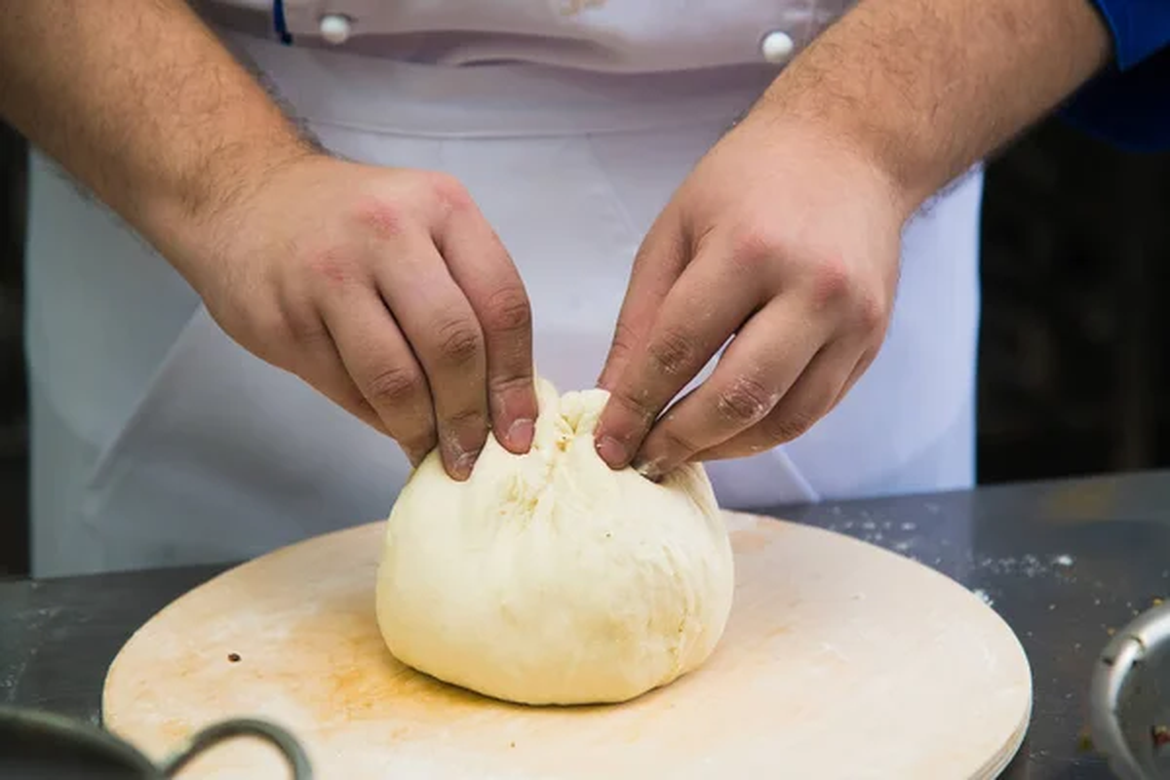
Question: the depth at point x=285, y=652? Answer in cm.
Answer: Estimated at 101.7 centimetres.

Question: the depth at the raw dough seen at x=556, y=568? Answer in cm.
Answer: Estimated at 97.7 centimetres.

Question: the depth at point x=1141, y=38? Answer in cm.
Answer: Estimated at 115.0 centimetres.

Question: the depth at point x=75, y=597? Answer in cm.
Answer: Estimated at 112.4 centimetres.

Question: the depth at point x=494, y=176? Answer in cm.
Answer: Estimated at 120.0 centimetres.

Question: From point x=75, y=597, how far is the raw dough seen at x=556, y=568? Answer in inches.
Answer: It's about 11.5 inches.

